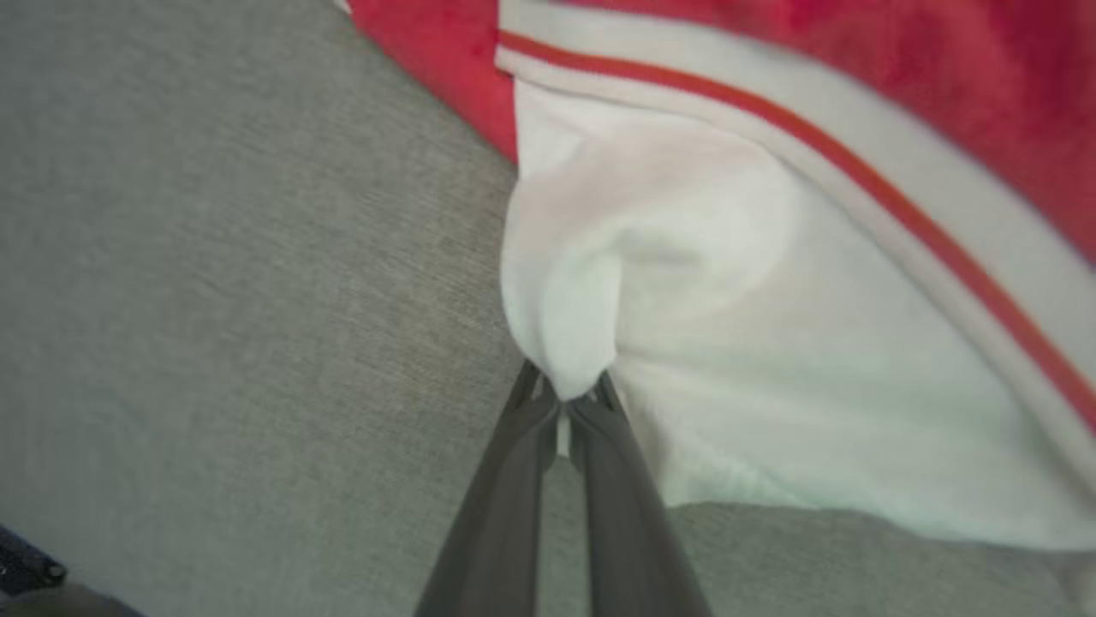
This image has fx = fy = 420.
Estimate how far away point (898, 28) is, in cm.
8.8
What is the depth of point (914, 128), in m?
0.09
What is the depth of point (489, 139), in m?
0.10
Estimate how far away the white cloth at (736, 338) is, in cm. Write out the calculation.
Actual size ≈ 14.9 cm
Edge pixels: (517, 115), (930, 536)
Size in the image = √((930 − 517)² + (536 − 115)²) = 590 px
Distance from the camera = focal length × actual size / size in the image = 420 × 14.9 / 590 = 10.6 cm
